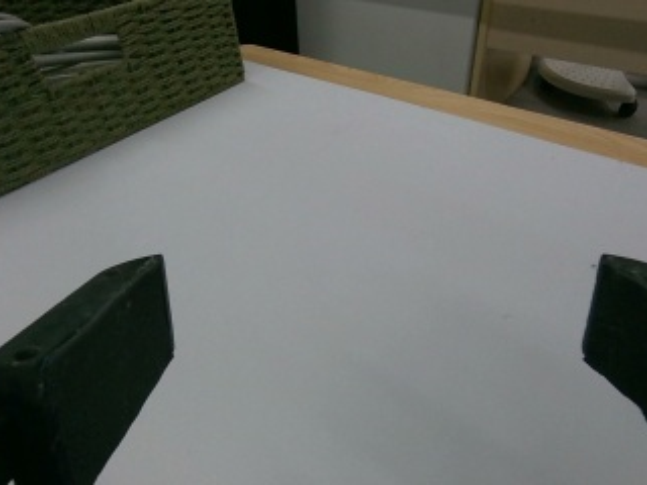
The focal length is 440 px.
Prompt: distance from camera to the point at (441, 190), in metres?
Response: It's roughly 0.36 metres from the lens.

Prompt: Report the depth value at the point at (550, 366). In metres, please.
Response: It's roughly 0.24 metres from the lens.

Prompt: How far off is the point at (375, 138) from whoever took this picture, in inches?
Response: Its depth is about 17 inches.

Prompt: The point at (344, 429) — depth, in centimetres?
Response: About 22 centimetres from the camera.

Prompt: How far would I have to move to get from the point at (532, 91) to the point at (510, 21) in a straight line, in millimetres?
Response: 595 millimetres

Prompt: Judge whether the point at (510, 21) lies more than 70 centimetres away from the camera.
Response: yes

